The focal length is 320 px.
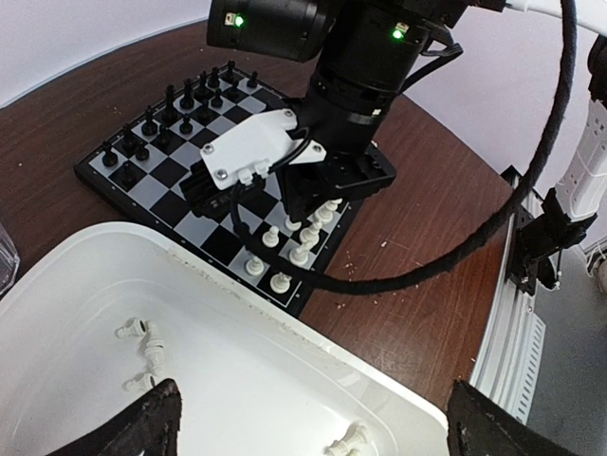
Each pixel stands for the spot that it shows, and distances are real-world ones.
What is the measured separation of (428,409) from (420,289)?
0.175m

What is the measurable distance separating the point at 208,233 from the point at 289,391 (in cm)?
16.2

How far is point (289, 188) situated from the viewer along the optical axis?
252 mm

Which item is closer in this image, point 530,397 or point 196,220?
point 196,220

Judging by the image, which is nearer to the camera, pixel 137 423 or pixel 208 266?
pixel 137 423

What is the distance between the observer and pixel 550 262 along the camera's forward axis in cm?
49.0

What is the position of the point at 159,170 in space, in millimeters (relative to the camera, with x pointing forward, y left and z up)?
(303, 159, 69)

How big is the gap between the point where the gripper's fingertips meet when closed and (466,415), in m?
0.047

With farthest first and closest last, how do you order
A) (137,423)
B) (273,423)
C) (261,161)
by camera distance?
(273,423)
(261,161)
(137,423)

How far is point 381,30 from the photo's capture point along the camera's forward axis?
0.146 meters

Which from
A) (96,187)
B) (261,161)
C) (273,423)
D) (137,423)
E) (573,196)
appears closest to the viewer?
(137,423)

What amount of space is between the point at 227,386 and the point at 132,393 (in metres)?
0.081

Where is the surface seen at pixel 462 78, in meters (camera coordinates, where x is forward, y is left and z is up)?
(0.551, -0.307, 0.324)

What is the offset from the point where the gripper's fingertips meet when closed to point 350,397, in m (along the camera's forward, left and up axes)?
(0.153, -0.031, -0.082)

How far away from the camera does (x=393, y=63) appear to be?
0.160 m

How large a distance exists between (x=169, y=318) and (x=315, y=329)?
135mm

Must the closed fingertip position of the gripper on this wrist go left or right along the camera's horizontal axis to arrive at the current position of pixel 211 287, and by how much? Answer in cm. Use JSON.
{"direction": "left", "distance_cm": 6.9}

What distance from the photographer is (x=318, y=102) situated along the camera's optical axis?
0.635 ft

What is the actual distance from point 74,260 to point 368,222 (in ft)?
1.027

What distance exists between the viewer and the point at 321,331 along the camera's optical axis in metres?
0.298

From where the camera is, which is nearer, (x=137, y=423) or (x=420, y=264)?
(x=137, y=423)

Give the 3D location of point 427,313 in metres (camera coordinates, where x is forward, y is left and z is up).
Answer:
(0.348, -0.133, -0.089)

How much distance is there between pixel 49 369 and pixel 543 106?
0.839 m

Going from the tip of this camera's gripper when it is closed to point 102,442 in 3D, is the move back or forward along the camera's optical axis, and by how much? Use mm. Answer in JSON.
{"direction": "back", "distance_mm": 40}

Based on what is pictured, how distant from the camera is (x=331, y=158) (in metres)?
0.216

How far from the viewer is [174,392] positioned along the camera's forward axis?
0.298 feet

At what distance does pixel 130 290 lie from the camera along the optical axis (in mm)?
244
